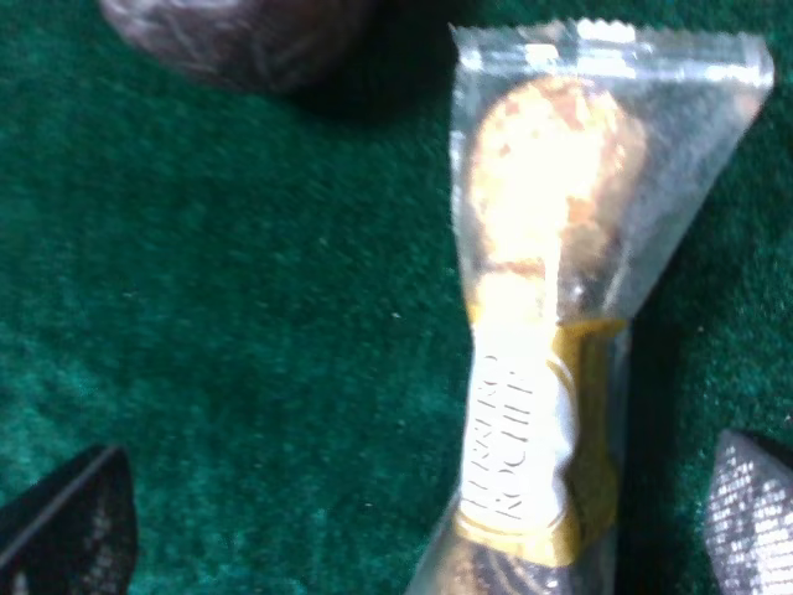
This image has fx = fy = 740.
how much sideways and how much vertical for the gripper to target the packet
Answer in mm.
Right: 25 mm, up: 56 mm.

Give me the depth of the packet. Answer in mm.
109 mm.

